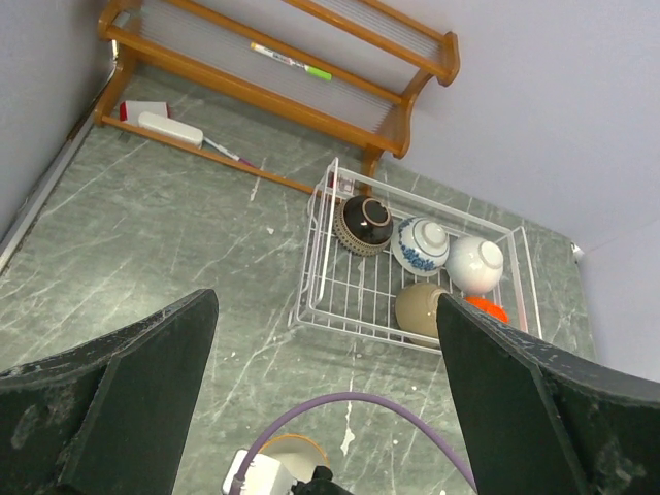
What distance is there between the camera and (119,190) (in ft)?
2.05

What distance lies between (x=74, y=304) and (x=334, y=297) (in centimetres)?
38.5

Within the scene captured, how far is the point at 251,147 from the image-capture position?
76.3 cm

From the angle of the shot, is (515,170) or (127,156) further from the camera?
(515,170)

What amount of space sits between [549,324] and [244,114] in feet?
2.58

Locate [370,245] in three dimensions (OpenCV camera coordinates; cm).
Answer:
(7.1, -0.7, 68.2)

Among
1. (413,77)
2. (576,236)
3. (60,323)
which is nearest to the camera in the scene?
(60,323)

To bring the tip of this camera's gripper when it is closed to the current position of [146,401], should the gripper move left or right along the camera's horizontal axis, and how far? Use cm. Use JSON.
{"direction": "left", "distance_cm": 4.8}

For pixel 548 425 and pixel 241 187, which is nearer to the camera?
pixel 548 425

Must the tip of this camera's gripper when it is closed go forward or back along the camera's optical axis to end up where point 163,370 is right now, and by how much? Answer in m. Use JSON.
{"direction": "back", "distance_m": 0.038}

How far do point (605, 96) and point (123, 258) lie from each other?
83.9 centimetres

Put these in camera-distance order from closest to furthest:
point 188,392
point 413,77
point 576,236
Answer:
point 188,392
point 413,77
point 576,236

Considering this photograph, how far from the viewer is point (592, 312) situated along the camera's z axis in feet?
3.25

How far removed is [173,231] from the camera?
0.63 m

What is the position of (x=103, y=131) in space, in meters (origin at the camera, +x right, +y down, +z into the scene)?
(-0.369, -0.195, 0.656)

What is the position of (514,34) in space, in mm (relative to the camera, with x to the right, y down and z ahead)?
(293, -341, 630)

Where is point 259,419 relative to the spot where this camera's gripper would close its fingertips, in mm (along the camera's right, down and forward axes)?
(-98, 217, 413)

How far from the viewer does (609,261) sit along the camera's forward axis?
992 mm

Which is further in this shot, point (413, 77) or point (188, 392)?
point (413, 77)

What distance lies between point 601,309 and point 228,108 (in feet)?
3.19

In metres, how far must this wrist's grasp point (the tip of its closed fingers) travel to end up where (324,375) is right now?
0.51

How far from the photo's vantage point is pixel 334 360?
64.5 cm

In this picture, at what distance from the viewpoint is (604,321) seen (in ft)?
3.13

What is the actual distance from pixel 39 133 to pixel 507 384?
0.67 metres

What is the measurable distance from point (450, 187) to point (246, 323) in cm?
58.9

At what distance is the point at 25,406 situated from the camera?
0.214 feet

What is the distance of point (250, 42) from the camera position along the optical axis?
0.68 meters
